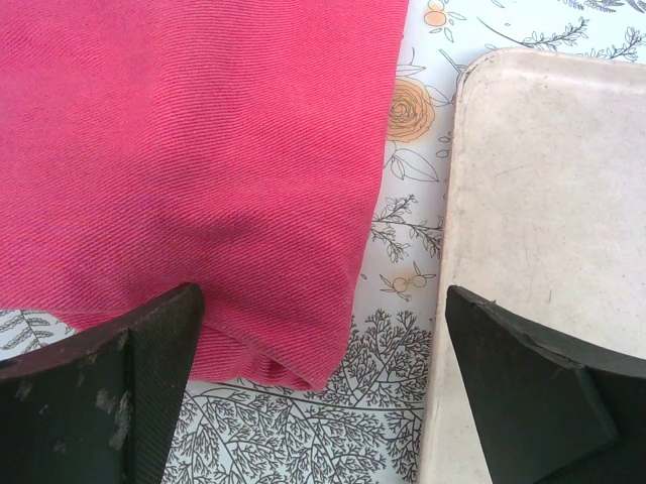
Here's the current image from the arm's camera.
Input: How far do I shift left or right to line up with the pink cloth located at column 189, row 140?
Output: About 5.0 cm to the left, I think.
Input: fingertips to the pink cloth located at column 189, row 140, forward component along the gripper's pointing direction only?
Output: Still 4.0 cm.
